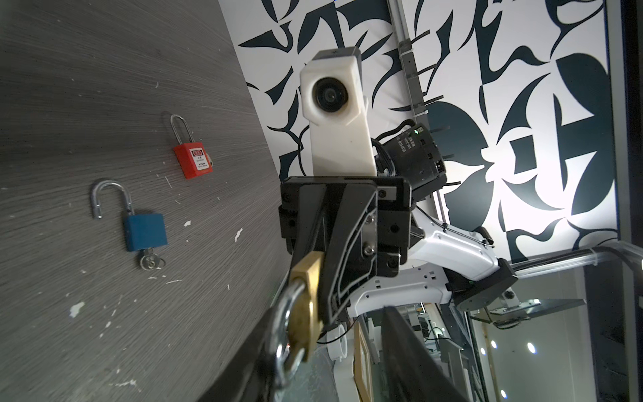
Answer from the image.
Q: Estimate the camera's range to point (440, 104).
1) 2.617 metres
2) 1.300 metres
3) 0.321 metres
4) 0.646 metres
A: 4
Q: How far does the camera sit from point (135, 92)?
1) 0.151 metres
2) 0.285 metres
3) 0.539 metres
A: 2
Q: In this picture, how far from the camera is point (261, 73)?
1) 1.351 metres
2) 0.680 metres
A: 2
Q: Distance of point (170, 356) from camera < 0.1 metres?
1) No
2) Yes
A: 1
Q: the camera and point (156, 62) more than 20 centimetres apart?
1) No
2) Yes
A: 2
